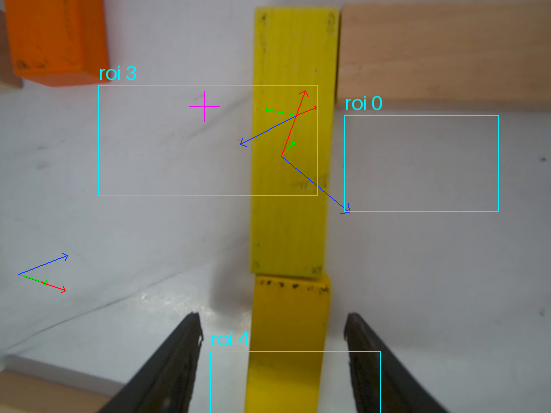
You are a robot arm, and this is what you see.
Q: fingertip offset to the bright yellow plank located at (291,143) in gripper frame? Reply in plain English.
Should be 6 mm to the right, 68 mm up and 18 mm forward.

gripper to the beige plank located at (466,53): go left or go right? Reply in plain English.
It's right for the beige plank located at (466,53).

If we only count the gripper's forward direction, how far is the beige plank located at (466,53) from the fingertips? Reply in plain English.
The beige plank located at (466,53): 25 mm.

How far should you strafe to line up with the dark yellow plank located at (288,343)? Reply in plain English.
For the dark yellow plank located at (288,343): 6 mm to the right.

